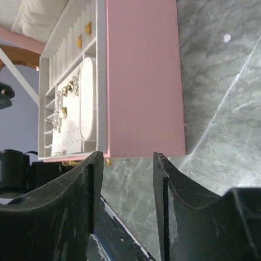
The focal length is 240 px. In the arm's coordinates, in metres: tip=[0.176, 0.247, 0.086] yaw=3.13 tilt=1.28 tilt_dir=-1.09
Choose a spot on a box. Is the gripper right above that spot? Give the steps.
Box: at (144, 76)
Where the gripper would land: (211, 159)
Offset right in the picture ≈ -0.028 m
Offset up in the picture ≈ 0.070 m
Picture right, in the arm's axes = (cos(yaw), sin(yaw)) = (cos(3.13), sin(3.13)) = (-1.000, 0.012)
Picture up, in the arm's axes = (-sin(yaw), cos(yaw)) = (-0.012, -1.000)
Move = offset right × picture right + offset up × picture up = -0.028 × (-1.000, 0.012) + 0.070 × (-0.012, -1.000) = (0.027, -0.070) m
Goal = tip + move = (0.176, 0.247) + (0.027, -0.070) = (0.203, 0.177) m
Length of the move = √(0.027² + (-0.070)²) = 0.075 m
Lined up (within 0.02 m)? 0.075 ≥ 0.02, so no
